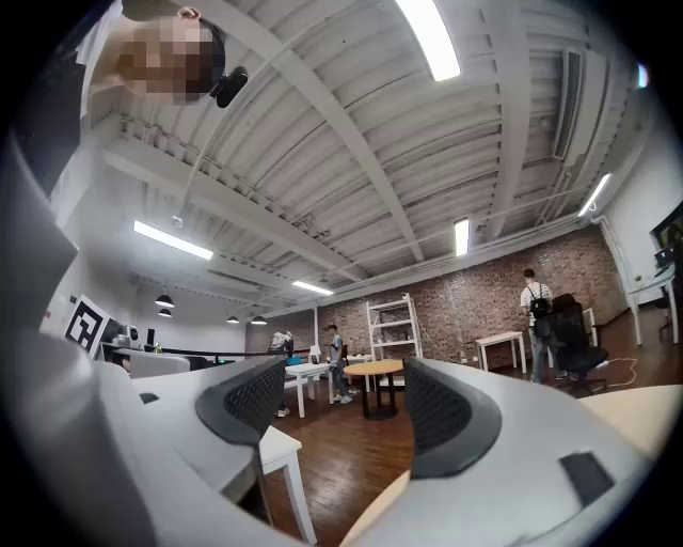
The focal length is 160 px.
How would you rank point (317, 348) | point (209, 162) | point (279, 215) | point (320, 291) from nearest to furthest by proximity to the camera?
1. point (209, 162)
2. point (279, 215)
3. point (317, 348)
4. point (320, 291)

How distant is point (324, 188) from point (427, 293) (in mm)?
3320

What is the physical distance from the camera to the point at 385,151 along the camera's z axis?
59.84 inches

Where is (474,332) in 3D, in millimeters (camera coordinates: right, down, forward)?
(2901, 1211, 2890)

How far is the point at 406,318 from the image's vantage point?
384.4cm

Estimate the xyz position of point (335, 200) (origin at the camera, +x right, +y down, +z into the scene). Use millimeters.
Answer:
(-106, -1107, 2167)

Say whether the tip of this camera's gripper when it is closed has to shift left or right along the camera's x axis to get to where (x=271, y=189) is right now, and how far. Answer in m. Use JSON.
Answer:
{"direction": "left", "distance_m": 0.927}

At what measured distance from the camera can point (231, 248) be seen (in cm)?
289.4

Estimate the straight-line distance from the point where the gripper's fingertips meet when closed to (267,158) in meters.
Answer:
2.106

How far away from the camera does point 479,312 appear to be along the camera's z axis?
292.8 cm

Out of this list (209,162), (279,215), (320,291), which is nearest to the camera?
(209,162)

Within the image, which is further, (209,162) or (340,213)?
(340,213)

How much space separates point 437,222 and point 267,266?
3.903 meters

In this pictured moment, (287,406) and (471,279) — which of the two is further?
(471,279)

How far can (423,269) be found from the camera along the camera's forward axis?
3.904 m

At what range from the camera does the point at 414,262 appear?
4.118 metres

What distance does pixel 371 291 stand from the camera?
4593 millimetres

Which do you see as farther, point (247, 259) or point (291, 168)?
point (247, 259)

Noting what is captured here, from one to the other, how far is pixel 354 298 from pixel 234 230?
3651mm

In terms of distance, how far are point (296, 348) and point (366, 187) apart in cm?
567.9

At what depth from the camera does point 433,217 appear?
2.581 metres

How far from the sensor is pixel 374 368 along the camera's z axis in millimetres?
2244

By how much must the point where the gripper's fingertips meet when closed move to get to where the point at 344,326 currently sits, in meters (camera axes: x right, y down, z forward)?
(0.040, 1.438, 4.742)

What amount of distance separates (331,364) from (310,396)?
103.6 cm

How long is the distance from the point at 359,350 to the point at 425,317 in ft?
6.635

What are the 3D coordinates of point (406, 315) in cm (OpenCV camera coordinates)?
(158.8, 95.2, 386.3)

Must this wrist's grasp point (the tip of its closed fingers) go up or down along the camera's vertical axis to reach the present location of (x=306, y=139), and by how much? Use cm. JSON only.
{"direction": "up", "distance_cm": 145.6}
